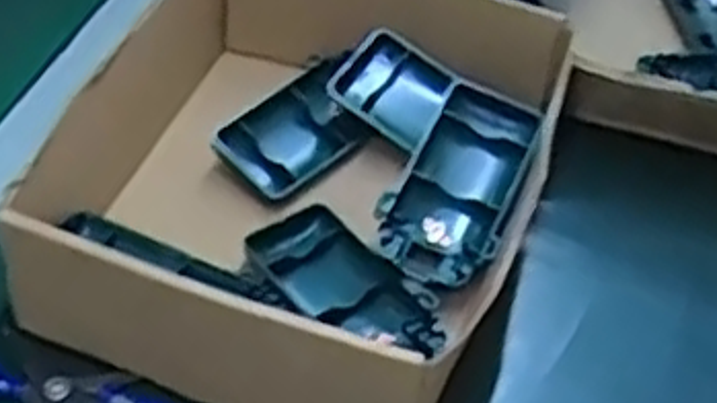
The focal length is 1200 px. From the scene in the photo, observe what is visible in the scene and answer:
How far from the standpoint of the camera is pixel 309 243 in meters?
0.517

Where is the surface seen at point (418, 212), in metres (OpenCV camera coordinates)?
(0.025, 0.005, 0.517)

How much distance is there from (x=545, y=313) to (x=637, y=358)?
0.041m

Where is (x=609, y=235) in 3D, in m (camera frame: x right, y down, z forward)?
(0.112, 0.015, 0.546)

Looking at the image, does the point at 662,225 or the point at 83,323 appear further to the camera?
the point at 662,225

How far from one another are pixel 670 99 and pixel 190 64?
0.229 meters

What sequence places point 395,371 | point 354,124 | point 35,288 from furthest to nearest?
point 354,124 > point 35,288 > point 395,371

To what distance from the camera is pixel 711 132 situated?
0.565m

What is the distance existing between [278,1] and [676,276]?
22.6 cm

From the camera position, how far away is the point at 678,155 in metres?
0.586

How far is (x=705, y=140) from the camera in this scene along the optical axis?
22.54 inches

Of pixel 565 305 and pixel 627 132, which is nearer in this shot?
pixel 565 305

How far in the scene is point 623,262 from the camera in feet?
1.760

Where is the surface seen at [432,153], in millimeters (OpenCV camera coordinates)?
(32, -21, 526)

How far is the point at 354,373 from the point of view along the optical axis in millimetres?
418

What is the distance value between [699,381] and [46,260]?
10.48 inches

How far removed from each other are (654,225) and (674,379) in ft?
0.278

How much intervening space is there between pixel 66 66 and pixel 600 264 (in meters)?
0.281

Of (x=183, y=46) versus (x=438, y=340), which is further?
(x=183, y=46)

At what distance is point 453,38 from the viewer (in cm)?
56.0

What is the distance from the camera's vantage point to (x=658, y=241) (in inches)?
21.62

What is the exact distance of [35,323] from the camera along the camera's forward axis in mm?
470

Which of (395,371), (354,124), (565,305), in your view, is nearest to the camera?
(395,371)
